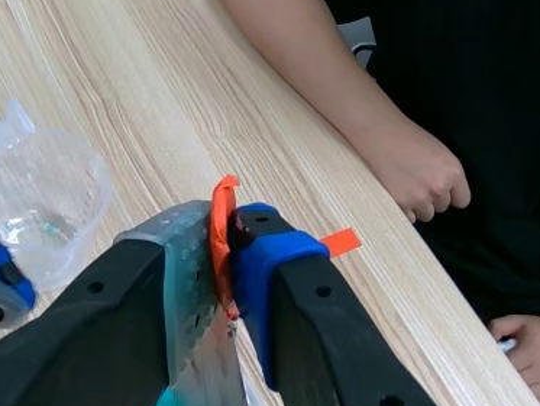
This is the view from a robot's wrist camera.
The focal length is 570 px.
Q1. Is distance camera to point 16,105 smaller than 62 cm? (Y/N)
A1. Y

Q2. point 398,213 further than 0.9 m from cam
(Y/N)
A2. N

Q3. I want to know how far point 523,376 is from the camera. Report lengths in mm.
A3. 612 mm

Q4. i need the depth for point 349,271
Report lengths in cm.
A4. 49.5 cm

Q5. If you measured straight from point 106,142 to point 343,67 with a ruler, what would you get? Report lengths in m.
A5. 0.242 m

